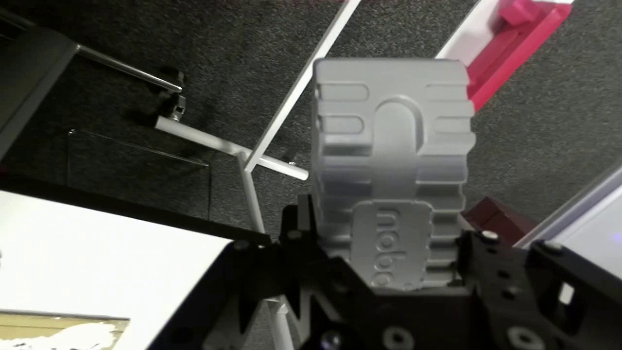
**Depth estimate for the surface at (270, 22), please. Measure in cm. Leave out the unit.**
98.6

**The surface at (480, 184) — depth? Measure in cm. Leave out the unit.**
176.5

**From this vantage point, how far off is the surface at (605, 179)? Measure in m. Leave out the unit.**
0.300

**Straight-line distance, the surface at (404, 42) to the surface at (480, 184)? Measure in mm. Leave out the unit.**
994

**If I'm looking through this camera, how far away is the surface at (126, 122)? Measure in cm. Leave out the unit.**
105.5

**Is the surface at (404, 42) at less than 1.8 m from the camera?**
yes

